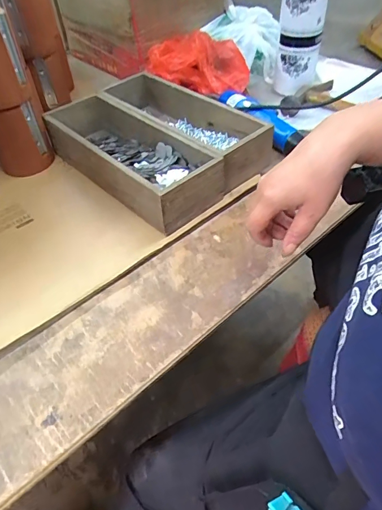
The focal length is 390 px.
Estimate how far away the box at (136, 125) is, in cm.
57.1
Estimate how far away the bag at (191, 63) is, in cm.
73.5
